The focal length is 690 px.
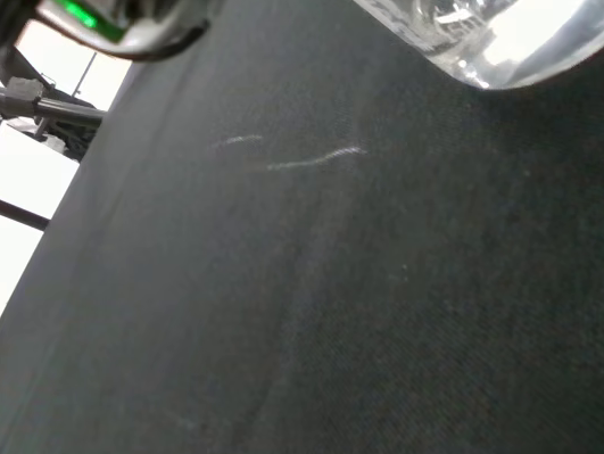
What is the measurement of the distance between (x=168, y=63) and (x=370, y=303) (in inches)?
16.29

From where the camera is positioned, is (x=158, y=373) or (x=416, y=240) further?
(x=158, y=373)

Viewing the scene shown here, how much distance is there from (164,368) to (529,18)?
0.154 metres

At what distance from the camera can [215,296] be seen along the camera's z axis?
21.9 centimetres

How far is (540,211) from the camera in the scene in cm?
12.0

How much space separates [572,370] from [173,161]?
0.281m

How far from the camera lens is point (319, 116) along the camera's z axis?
8.73 inches

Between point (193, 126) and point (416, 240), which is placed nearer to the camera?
point (416, 240)

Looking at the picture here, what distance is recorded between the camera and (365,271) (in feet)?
0.508

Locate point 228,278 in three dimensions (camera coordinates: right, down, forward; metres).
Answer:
(-0.023, 0.016, 0.218)

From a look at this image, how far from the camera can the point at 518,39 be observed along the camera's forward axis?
13.2cm

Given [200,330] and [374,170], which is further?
[200,330]

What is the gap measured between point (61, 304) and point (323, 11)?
0.781 ft

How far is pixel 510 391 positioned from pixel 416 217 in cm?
5.0

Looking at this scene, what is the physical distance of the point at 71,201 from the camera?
58.1 centimetres

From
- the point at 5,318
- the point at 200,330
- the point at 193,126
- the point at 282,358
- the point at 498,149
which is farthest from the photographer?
the point at 5,318

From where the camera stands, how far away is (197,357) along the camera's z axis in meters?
0.207

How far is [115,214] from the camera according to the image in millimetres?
408

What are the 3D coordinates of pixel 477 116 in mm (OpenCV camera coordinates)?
(37, -24, 149)

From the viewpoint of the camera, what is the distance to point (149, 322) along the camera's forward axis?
25.9 cm

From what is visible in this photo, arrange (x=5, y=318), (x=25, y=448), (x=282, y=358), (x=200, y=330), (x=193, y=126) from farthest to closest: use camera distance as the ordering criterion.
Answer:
(x=5, y=318)
(x=193, y=126)
(x=25, y=448)
(x=200, y=330)
(x=282, y=358)

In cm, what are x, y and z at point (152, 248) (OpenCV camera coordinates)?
(-6.6, 1.0, 30.5)
